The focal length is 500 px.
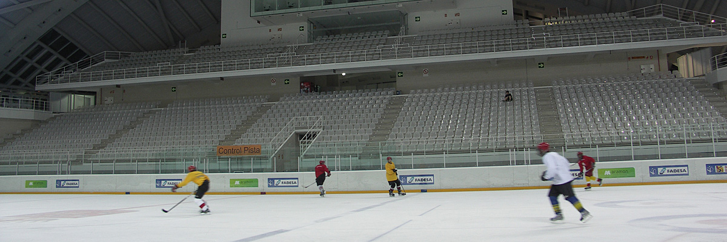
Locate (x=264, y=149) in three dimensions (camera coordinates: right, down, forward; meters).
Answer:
(-3.85, 1.12, 19.27)

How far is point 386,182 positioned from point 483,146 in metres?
3.76

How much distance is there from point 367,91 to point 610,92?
13355mm

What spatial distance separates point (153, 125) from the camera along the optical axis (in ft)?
94.9

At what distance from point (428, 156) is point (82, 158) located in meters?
14.9

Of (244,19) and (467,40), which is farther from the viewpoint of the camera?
(244,19)

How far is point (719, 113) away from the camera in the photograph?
21.1 metres

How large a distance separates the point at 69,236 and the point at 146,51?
105 feet

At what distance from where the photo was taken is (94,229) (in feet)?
26.7

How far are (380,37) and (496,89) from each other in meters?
8.40

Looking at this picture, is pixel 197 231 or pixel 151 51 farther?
pixel 151 51

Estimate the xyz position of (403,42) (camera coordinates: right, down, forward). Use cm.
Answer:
(249, -489, 3062)

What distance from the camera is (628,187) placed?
50.4 ft

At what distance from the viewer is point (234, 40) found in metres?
34.7

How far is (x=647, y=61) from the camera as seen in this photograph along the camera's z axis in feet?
91.5

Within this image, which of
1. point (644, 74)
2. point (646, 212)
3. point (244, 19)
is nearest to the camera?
point (646, 212)

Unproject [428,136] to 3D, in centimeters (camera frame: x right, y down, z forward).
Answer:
(283, 67, 2152)

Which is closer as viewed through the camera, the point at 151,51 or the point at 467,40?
the point at 467,40

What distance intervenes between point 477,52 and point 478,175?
11087 millimetres

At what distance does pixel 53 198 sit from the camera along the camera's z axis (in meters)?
18.1

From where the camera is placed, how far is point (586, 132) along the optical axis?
56.7 feet

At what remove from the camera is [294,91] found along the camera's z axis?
32.3 meters

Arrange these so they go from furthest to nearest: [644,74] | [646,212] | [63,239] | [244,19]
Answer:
1. [244,19]
2. [644,74]
3. [646,212]
4. [63,239]
